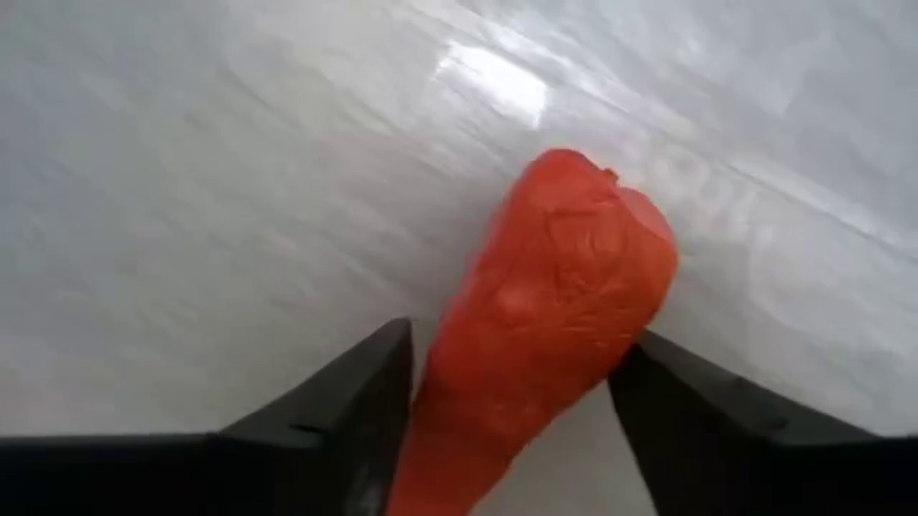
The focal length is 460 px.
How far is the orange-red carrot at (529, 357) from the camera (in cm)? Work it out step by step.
Physical size ~ 3.1 cm
Edges: (446, 315), (589, 387)
Size in pixels = sqrt((589 - 446)**2 + (387 - 315)**2) = 160 px
Depth = focal length * physical size / size in pixels = 460 * 3.1 / 160 = 8.9 cm
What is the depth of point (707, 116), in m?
0.116
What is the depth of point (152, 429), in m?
0.145
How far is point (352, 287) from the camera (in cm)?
13.2
